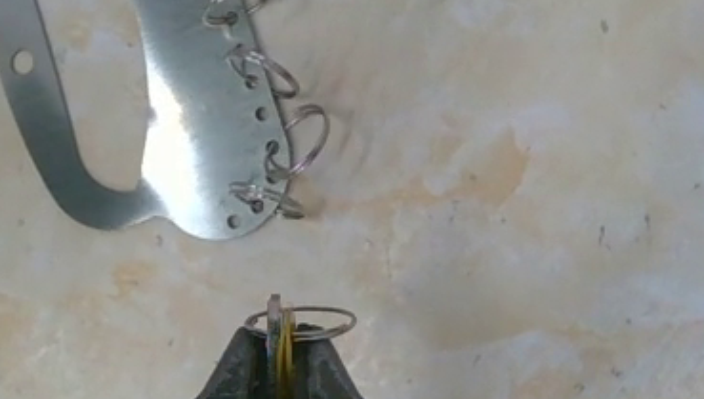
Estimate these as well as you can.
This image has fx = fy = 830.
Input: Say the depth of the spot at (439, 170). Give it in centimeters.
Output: 23.0 cm
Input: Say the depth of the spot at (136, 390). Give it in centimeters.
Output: 24.4 cm
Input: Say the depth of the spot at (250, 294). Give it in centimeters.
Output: 23.9 cm
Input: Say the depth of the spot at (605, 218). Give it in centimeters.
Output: 22.0 cm
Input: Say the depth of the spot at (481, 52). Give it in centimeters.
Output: 22.9 cm
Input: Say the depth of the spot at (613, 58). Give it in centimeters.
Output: 22.2 cm
